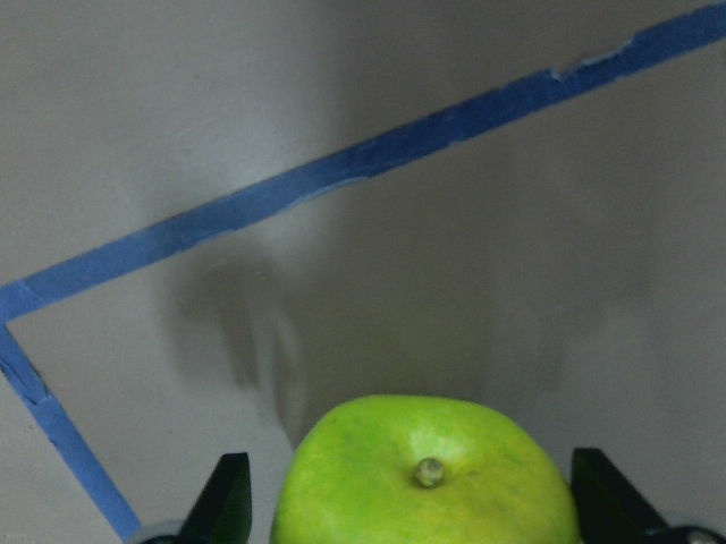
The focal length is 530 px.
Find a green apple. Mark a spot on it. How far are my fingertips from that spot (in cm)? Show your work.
Where the fingertips would meet: pixel (406, 462), depth ≈ 16.0 cm
Green apple: pixel (394, 469), depth ≈ 12.8 cm
Ahead = object depth - fingertip depth = 12.8 - 16.0 = -3.2 cm
Right of the fingertips ≈ -0.6 cm
Down from the fingertips ≈ -1.0 cm
Straight-line distance = √(ahead² + right² + down²) = √((-3.2)² + (-0.6)² + (-1.0)²) = 3.4 cm
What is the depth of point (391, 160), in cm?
15.0
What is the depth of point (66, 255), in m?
0.15
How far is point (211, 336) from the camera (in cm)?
16.5
